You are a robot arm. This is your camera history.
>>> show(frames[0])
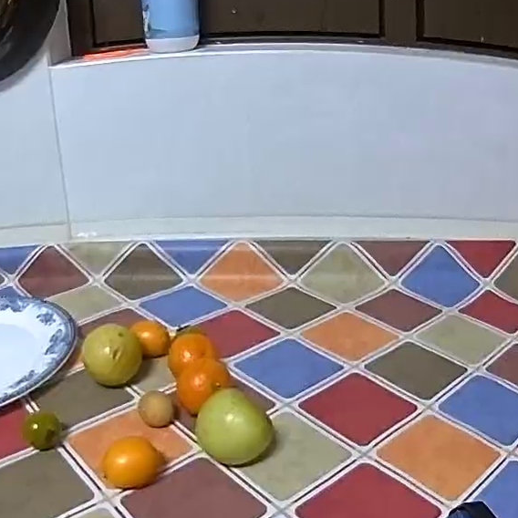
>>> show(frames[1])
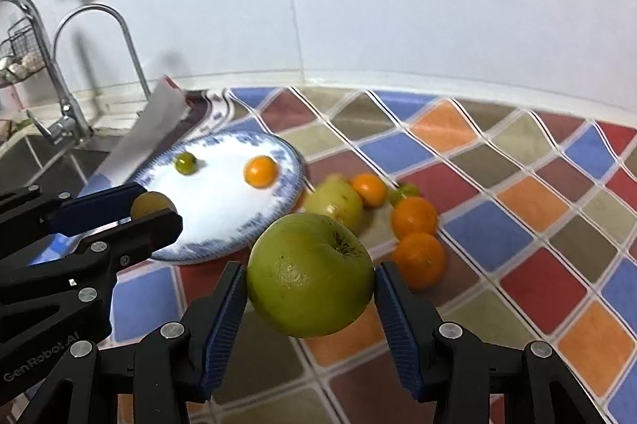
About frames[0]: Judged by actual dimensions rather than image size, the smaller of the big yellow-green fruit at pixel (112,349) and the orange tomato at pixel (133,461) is the orange tomato.
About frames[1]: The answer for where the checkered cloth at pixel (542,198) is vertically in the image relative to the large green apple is up.
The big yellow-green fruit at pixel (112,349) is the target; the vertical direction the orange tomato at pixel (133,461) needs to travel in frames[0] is up.
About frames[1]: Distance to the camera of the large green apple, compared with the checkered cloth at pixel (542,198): closer.
